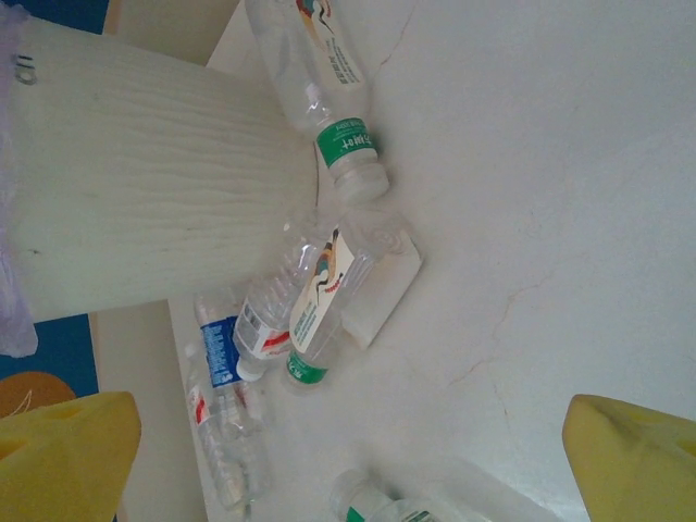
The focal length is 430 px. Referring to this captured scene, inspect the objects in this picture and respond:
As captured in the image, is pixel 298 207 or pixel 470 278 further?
pixel 298 207

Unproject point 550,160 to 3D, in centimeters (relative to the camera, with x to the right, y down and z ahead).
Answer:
(11.9, -5.9, 24.7)

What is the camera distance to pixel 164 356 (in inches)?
33.58

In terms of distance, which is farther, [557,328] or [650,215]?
[557,328]

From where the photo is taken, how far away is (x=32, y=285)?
10.65 inches

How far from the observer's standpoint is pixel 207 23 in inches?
22.77

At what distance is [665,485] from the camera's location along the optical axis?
66 mm

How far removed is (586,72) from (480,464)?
0.258 m

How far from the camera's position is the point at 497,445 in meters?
0.287

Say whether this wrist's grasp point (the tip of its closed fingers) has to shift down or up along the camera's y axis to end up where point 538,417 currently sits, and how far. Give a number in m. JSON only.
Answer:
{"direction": "down", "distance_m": 0.063}

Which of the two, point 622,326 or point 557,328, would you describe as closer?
point 622,326

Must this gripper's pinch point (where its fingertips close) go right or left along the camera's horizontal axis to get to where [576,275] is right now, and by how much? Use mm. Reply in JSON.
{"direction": "right", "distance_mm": 129}

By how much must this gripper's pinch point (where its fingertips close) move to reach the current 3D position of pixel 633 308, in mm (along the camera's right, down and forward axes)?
(148, -9, 126)

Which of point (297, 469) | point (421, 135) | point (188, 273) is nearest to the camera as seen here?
point (421, 135)

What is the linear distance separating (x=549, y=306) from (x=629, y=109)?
0.371ft

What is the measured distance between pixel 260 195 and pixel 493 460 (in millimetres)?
276

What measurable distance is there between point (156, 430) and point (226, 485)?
34.6cm

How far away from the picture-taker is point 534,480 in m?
0.269

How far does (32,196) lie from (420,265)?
0.261 meters

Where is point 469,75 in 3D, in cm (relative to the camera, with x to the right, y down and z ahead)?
(8.3, -12.4, 28.4)

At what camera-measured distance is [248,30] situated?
0.509 meters

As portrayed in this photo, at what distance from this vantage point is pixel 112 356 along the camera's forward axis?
2.623 ft

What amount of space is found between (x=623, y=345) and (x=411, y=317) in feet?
0.489

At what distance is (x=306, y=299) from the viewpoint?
0.346 meters

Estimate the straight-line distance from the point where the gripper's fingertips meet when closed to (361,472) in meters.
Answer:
0.344

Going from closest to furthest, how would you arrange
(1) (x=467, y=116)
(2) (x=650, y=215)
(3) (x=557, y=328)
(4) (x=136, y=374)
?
(2) (x=650, y=215) < (3) (x=557, y=328) < (1) (x=467, y=116) < (4) (x=136, y=374)

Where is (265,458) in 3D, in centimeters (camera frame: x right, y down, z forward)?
(-10.4, 25.6, 55.1)
